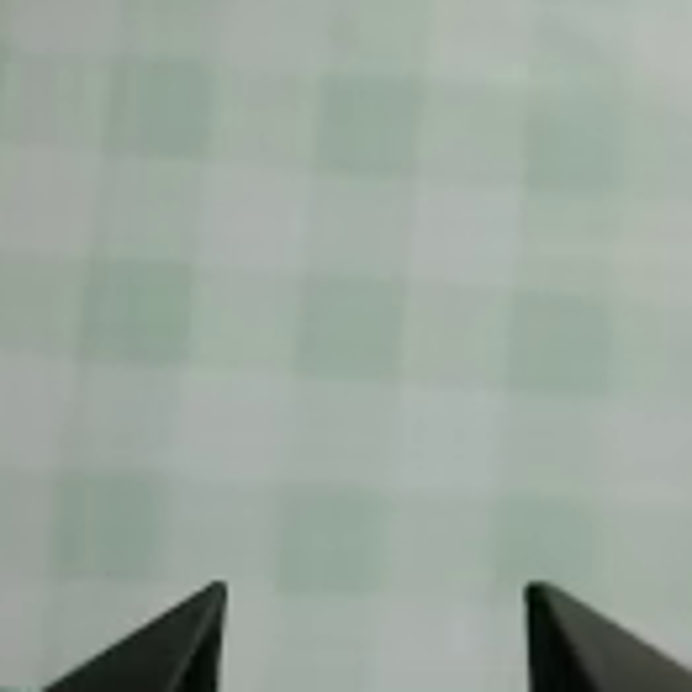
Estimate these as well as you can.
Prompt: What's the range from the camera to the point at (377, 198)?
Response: approx. 474 millimeters

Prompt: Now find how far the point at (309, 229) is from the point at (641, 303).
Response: approx. 133 millimeters

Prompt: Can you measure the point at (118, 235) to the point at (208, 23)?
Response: approx. 92 millimeters

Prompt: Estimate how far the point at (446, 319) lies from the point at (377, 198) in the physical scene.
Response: approx. 55 millimeters

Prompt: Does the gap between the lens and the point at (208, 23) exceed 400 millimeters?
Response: yes

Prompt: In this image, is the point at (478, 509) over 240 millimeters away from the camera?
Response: yes

